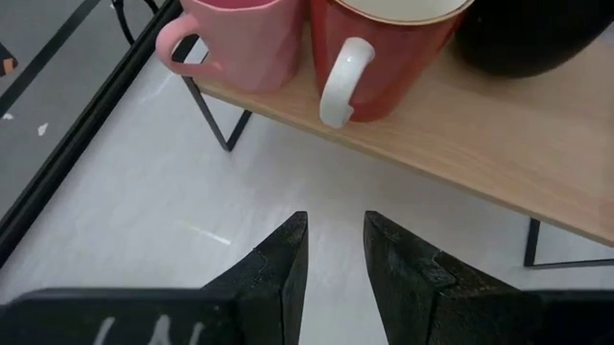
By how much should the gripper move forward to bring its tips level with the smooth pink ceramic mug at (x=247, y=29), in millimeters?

112

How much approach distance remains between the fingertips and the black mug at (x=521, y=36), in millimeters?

139

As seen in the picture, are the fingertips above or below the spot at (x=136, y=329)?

above

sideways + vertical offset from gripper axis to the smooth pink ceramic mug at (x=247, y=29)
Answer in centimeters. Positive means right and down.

(-4.8, -7.5)

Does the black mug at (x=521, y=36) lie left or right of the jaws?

right

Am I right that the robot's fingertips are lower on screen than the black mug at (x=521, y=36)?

yes

